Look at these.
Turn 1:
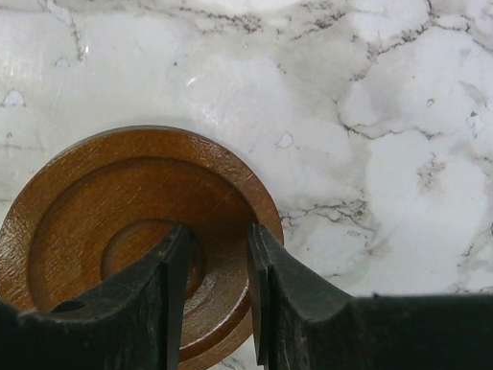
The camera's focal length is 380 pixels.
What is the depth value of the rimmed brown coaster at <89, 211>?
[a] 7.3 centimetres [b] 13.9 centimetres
b
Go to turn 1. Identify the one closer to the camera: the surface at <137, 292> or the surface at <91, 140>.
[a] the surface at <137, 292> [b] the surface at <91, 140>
a
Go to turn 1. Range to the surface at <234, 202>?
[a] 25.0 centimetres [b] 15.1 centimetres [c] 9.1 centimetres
b
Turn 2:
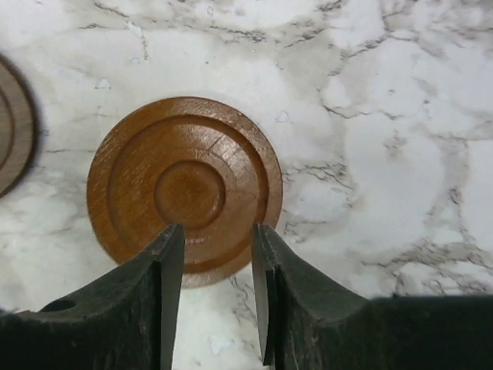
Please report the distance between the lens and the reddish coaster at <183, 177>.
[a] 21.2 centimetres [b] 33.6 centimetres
a
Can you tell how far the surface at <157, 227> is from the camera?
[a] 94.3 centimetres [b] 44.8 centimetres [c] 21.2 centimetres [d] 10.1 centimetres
c
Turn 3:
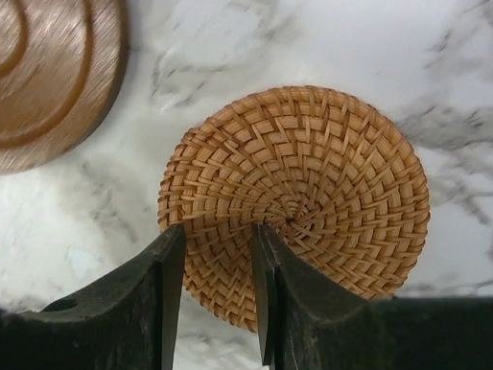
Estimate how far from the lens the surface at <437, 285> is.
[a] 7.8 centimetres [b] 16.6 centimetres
b
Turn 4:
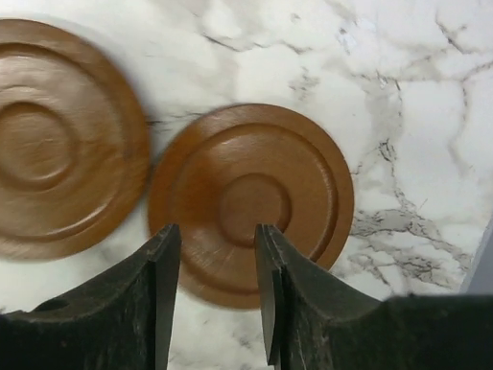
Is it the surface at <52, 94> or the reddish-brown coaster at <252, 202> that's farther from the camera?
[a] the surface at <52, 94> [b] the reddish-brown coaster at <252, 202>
b
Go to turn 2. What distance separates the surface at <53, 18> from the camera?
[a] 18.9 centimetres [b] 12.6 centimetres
a
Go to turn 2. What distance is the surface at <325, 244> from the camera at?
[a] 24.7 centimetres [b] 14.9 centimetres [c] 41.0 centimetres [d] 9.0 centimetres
a
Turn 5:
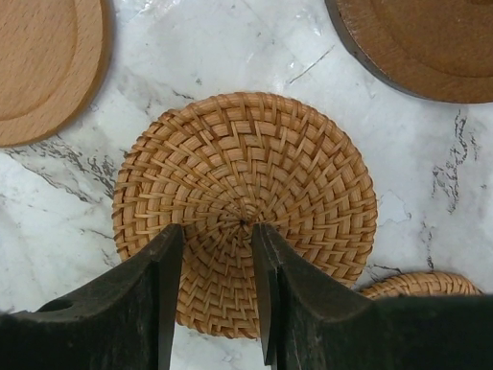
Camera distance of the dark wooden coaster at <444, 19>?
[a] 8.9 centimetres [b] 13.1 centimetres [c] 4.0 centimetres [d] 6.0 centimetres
b
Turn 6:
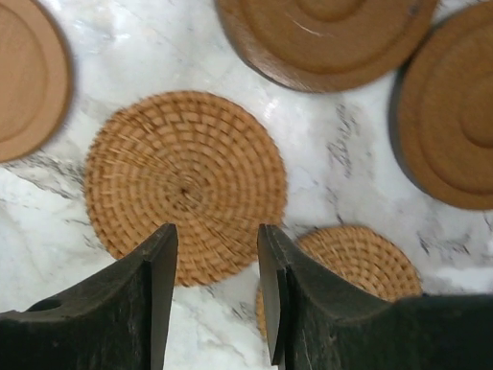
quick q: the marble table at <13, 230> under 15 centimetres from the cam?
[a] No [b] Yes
a
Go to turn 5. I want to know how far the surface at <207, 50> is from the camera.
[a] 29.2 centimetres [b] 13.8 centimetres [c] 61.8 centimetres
b
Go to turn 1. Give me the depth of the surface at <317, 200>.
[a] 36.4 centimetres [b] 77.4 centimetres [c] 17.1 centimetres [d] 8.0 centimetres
c
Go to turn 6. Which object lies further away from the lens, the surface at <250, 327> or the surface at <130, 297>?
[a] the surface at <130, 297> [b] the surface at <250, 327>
b
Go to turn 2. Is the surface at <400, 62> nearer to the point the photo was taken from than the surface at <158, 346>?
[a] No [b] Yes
a
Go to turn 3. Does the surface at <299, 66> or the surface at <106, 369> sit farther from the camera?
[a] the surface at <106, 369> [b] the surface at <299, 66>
b
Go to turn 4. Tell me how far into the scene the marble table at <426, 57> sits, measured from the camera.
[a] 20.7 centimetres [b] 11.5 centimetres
a
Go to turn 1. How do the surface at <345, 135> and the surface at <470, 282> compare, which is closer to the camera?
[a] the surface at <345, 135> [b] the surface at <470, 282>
a
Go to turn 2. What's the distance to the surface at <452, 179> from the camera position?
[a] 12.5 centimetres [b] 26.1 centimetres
b
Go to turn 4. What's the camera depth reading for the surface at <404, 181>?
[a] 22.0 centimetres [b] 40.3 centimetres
a
